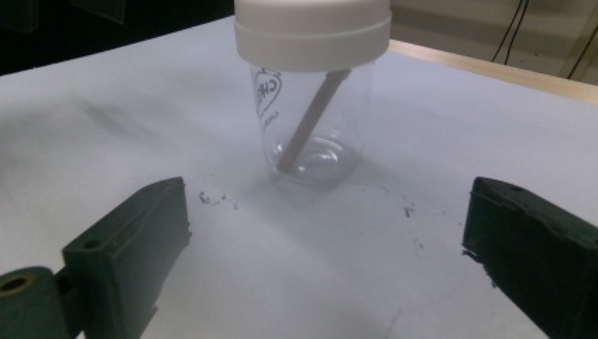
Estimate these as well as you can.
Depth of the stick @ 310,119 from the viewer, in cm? 16.6 centimetres
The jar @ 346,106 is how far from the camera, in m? 0.167 metres
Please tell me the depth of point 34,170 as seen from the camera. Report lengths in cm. 23.2 centimetres
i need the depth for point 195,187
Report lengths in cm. 21.1 centimetres
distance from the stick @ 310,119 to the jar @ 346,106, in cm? 2.1 centimetres
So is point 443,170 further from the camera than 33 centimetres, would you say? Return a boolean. false
